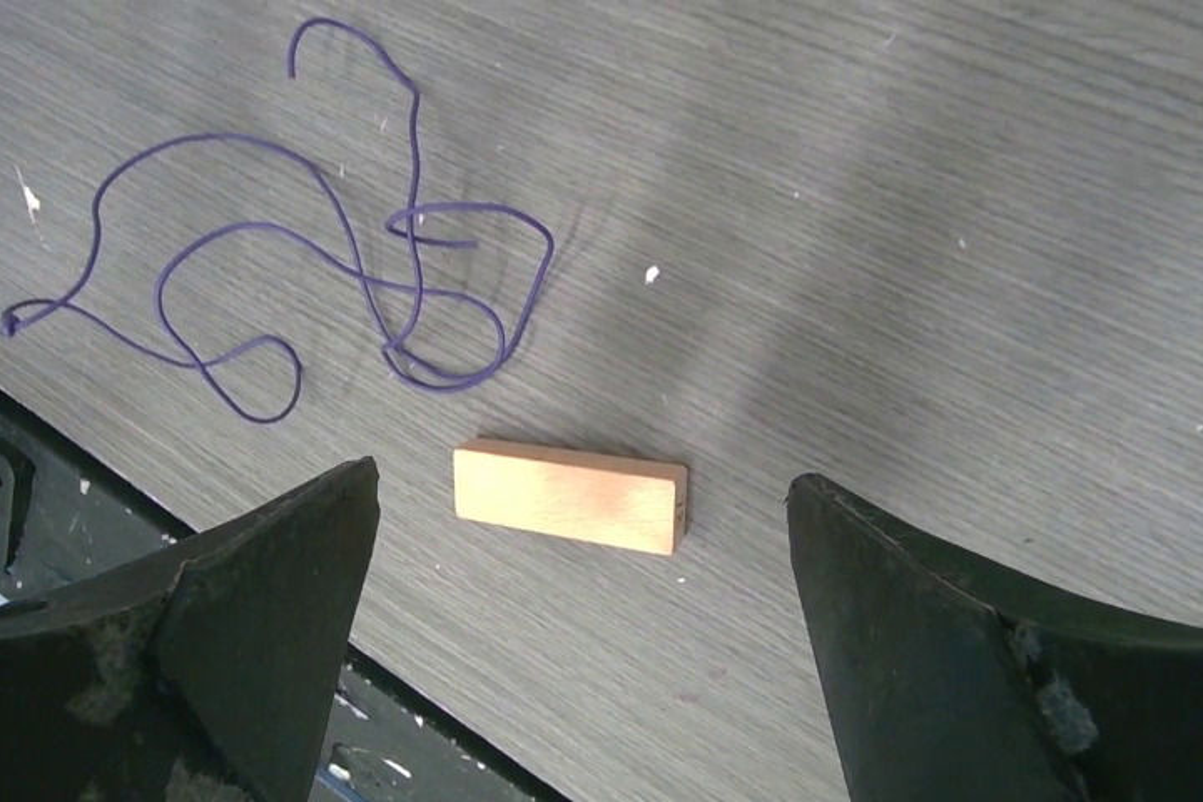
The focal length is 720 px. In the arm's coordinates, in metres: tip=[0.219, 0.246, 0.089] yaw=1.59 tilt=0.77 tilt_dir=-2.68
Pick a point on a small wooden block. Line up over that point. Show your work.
Small wooden block: at (550, 492)
Where the gripper would land: (680, 412)
Gap right in the picture ≈ -0.037 m
Gap up in the picture ≈ -0.025 m
Picture right, in the arm's axes = (cos(yaw), sin(yaw)) = (cos(1.59), sin(1.59)) = (-0.019, 1.000)
Picture up, in the arm's axes = (-sin(yaw), cos(yaw)) = (-1.000, -0.019)
Move = gap right × picture right + gap up × picture up = -0.037 × (-0.019, 1.000) + (-0.025) × (-1.000, -0.019) = (0.026, -0.037) m
Goal = tip + move = (0.219, 0.246) + (0.026, -0.037) = (0.245, 0.209) m
Distance to move = √(0.026² + (-0.037)²) = 0.045 m
Lined up already (within 0.02 m)? 0.045 ≥ 0.02, so no
